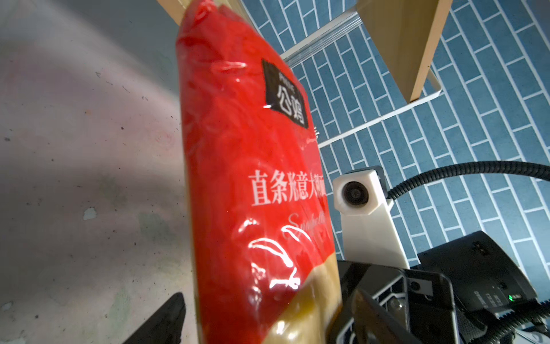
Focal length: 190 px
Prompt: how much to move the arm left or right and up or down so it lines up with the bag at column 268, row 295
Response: Right by 0.1 cm / up by 2.5 cm.

